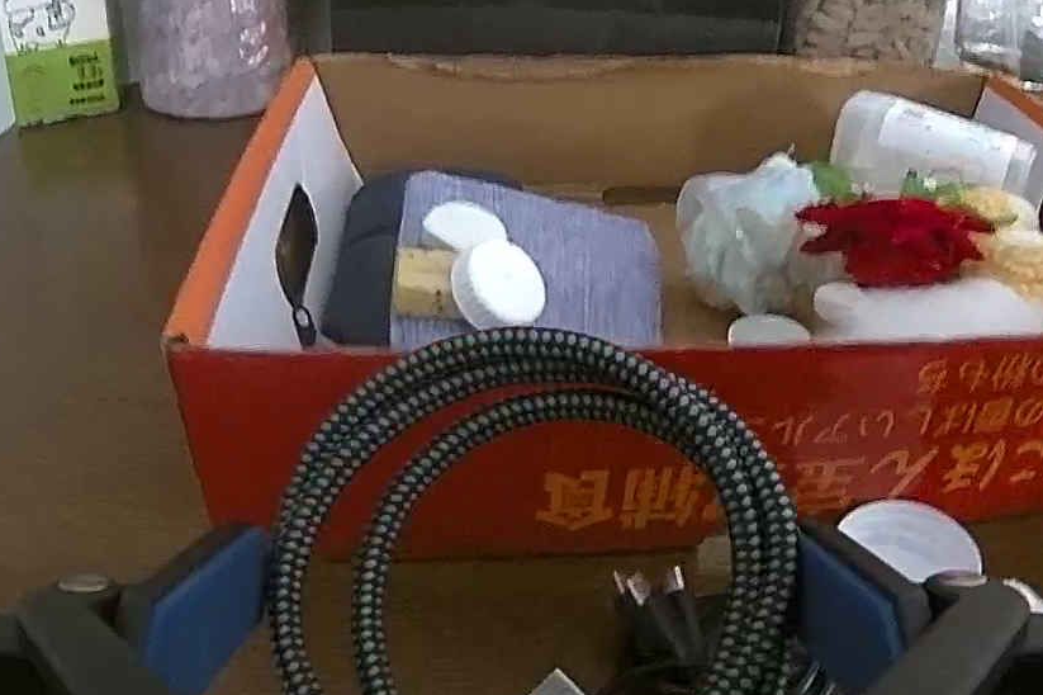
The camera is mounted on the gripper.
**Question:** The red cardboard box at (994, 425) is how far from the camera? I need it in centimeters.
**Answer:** 23.2

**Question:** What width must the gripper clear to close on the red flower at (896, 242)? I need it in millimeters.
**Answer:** 28

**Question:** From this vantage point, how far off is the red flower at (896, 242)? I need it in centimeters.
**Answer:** 28.5

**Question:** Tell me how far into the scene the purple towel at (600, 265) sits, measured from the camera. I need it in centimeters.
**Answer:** 33.7

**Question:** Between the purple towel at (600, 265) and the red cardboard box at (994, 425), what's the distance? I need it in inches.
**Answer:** 6.0

